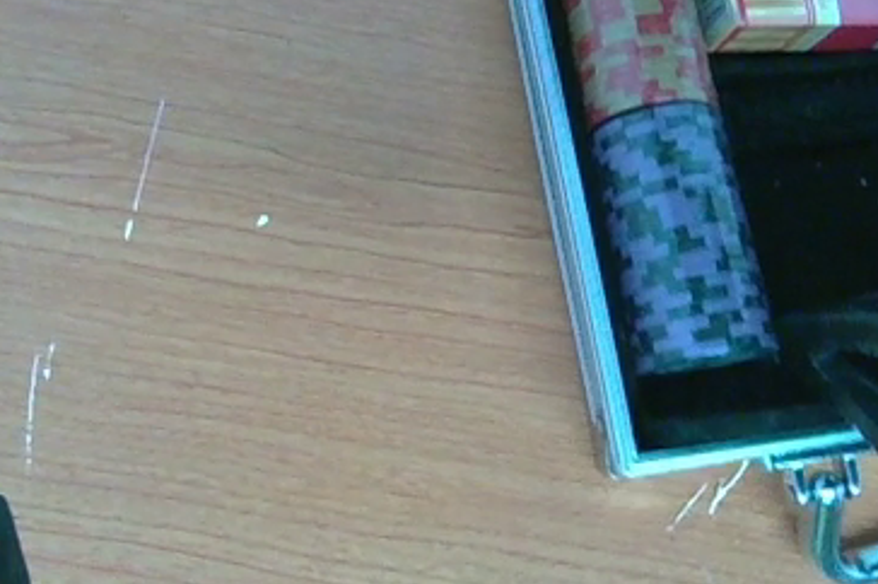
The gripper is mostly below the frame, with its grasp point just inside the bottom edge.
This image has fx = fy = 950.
What is the projected distance from the fingertips to the case at (859, 146) along the approach direction? Tell me briefly.
Estimated 21.5cm.
can u tell if the case at (859, 146) is left or right of gripper
Tell me briefly.
The case at (859, 146)? right.
